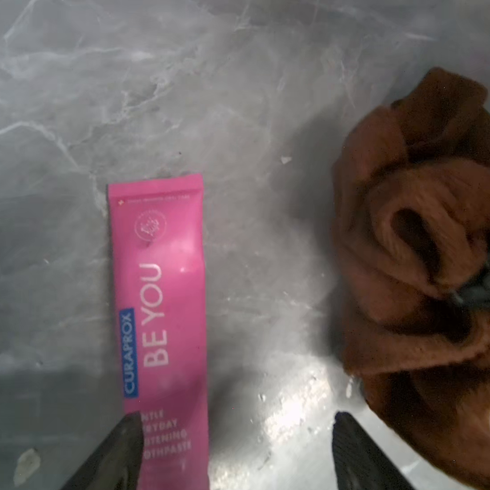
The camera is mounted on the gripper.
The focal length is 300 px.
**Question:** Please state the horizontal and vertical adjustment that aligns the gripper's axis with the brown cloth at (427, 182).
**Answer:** right 5.9 cm, then up 6.5 cm

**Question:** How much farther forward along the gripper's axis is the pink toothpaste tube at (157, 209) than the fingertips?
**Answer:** 6.4 cm

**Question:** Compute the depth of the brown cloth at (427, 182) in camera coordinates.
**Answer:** 9.7 cm

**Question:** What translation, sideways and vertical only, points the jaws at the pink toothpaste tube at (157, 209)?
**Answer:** left 3.9 cm, then up 4.6 cm

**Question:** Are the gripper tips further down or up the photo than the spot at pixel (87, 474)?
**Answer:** up

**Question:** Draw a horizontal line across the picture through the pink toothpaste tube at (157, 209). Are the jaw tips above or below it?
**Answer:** below

